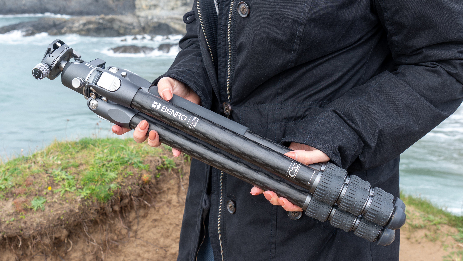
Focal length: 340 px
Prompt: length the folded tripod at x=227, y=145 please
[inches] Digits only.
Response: 20.9

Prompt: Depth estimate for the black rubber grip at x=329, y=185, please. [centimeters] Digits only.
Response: 40.3

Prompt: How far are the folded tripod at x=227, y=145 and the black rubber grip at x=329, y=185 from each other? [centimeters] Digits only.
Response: 13.9

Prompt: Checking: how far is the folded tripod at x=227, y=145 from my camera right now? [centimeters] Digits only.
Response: 45.4

